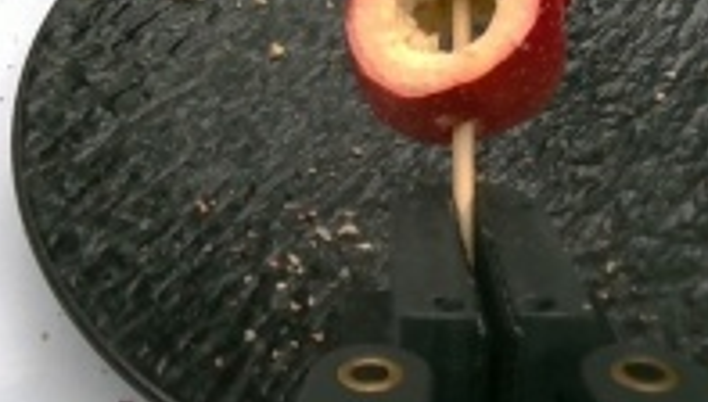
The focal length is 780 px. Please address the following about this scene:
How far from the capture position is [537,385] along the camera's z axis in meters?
0.07

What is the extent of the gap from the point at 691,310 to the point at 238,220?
4.09 inches

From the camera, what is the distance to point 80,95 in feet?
0.63

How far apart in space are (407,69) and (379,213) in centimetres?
9.6

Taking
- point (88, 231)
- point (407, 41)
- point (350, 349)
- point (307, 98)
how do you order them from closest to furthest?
point (350, 349) < point (407, 41) < point (88, 231) < point (307, 98)

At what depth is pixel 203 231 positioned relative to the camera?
0.18 metres

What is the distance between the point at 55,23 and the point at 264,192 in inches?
2.78

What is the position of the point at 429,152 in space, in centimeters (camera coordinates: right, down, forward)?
(2.0, -1.2, 20.0)

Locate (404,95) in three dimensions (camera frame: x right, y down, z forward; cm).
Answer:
(0.6, -1.3, 9.4)

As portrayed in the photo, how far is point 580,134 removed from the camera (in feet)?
0.67

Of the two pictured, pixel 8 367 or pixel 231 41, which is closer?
pixel 8 367

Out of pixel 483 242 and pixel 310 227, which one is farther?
pixel 310 227

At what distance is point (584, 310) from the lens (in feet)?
0.25

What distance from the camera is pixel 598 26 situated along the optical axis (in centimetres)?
22.7

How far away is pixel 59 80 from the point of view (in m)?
0.19

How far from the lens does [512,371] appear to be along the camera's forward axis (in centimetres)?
7.6

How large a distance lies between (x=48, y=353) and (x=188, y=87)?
0.242 ft

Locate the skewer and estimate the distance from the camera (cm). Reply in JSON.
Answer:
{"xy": [465, 181], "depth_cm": 9.8}
